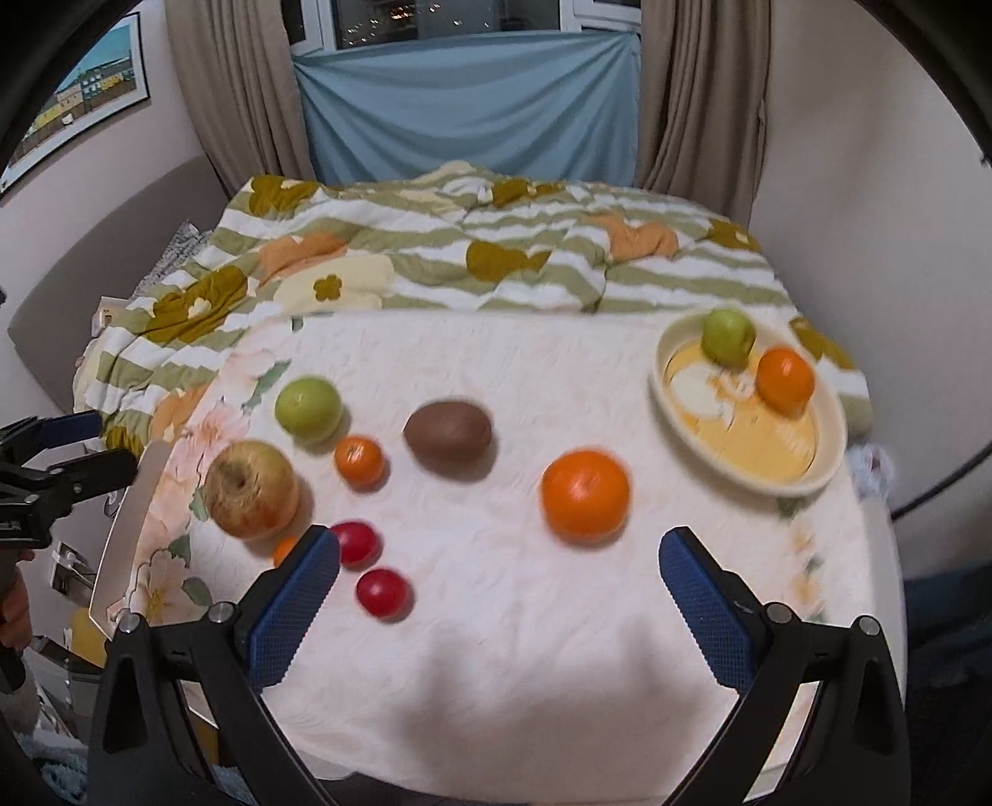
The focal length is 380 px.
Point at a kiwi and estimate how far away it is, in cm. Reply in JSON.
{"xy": [447, 430], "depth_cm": 24.8}
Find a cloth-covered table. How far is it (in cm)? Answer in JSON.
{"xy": [508, 656], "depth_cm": 19.4}
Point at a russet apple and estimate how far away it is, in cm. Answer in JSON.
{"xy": [251, 489], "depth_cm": 20.7}
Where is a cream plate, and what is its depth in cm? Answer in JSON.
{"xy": [824, 461], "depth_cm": 22.7}
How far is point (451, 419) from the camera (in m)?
0.25
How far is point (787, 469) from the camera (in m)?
0.24
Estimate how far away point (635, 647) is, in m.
0.19
